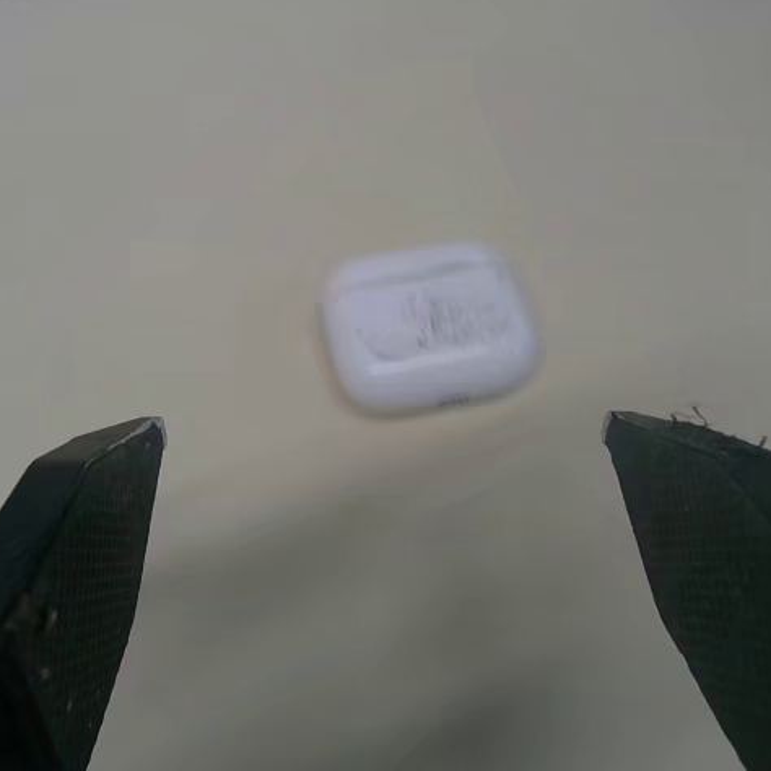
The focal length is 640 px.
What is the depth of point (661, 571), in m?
0.083
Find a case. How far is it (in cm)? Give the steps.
Location: (431, 327)
Edge pixels: (328, 346), (528, 309)
Span in the image = sqrt((528 - 328)^2 + (346 - 309)^2) = 203 px
True span: about 5.4 cm
Depth = focal length * true span / span in the image = 640 * 5.4 / 203 = 17.0 cm
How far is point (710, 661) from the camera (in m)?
0.072
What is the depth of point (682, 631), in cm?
7.8
